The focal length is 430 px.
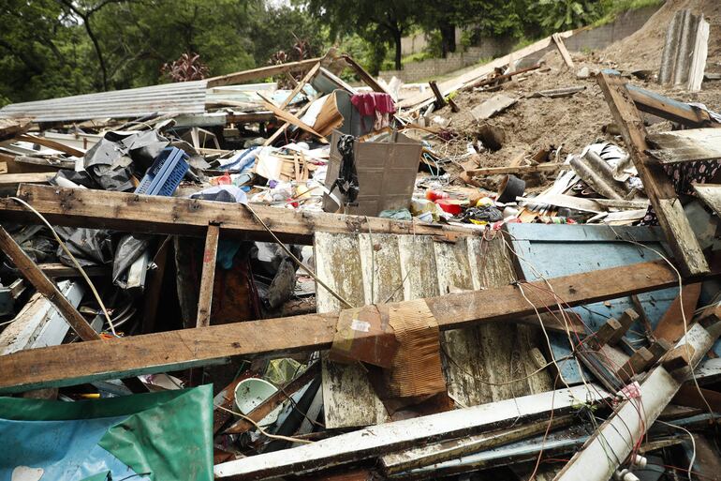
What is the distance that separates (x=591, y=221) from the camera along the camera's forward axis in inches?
170

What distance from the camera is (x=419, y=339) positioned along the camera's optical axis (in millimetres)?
2250

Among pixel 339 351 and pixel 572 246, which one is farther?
pixel 572 246

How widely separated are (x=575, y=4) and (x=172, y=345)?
2068 cm

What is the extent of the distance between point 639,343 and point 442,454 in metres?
1.61

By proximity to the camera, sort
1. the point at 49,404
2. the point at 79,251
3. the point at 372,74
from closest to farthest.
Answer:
the point at 49,404 → the point at 79,251 → the point at 372,74

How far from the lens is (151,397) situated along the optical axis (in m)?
2.03

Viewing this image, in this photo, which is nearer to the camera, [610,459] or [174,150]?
[610,459]

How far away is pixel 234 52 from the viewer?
23656mm

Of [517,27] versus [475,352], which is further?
[517,27]

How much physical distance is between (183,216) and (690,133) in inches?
143

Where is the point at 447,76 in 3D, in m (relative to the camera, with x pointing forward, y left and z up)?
(18.81, -3.79, 7.18)

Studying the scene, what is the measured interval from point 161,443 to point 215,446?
502mm

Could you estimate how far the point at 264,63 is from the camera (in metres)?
28.2

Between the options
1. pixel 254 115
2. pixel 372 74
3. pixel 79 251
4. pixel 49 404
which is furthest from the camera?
pixel 372 74

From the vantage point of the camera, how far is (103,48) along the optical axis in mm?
23172

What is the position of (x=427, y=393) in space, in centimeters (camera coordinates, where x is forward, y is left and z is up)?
(230, -36, -82)

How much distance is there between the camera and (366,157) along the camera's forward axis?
4.52 meters

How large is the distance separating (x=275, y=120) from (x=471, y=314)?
274 inches

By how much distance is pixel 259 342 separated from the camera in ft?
6.73

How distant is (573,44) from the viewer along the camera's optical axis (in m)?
14.2

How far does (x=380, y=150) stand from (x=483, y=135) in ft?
14.2

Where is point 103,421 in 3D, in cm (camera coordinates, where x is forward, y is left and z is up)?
(196, 117, -82)
